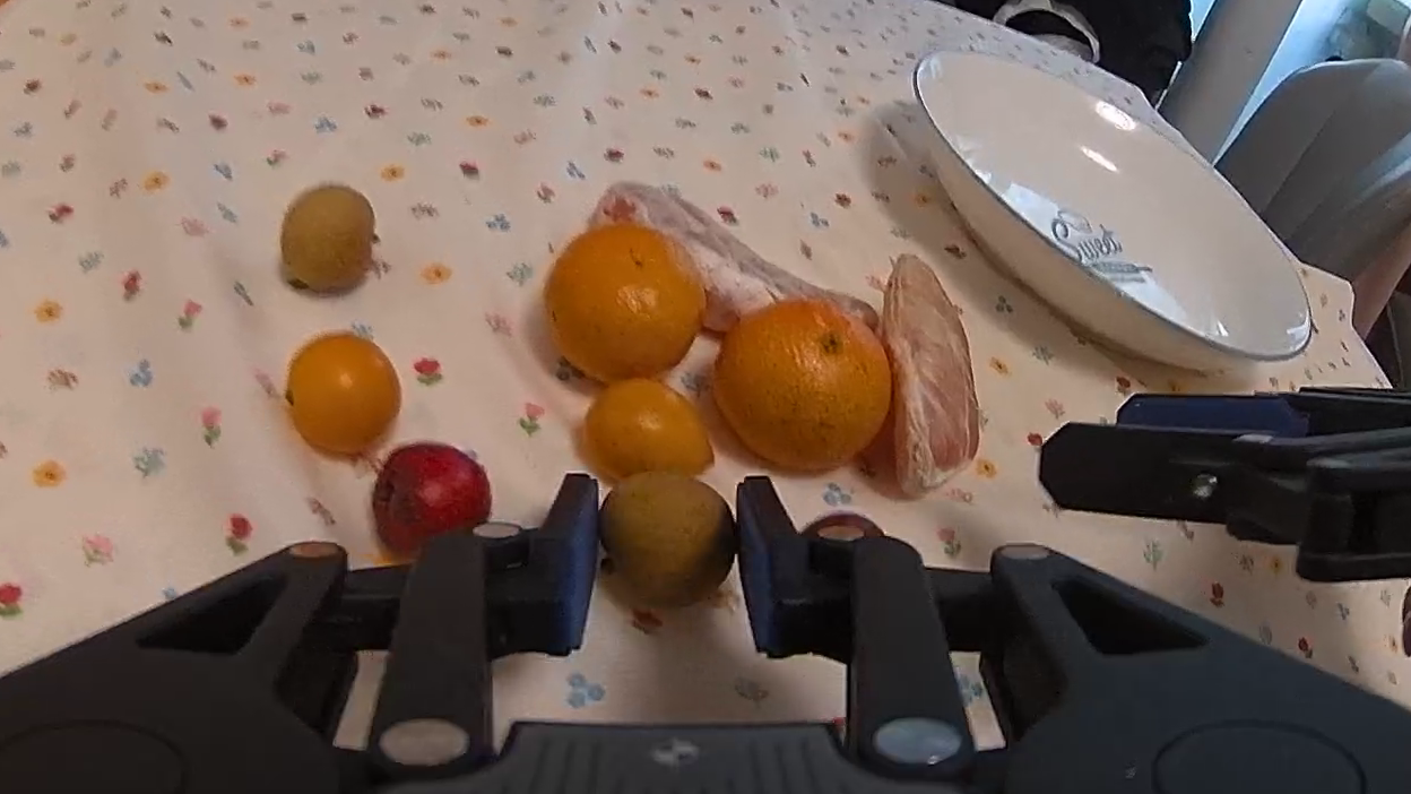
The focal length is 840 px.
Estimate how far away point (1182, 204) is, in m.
0.37
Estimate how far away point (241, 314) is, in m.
0.18
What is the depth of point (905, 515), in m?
0.20
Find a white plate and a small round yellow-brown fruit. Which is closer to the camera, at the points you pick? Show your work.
White plate: pixel (1085, 197), depth: about 36.8 cm
Small round yellow-brown fruit: pixel (665, 528), depth: about 13.9 cm
Comparison: 13.9 < 36.8
Answer: small round yellow-brown fruit
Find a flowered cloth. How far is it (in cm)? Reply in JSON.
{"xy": [36, 313], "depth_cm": 16.8}
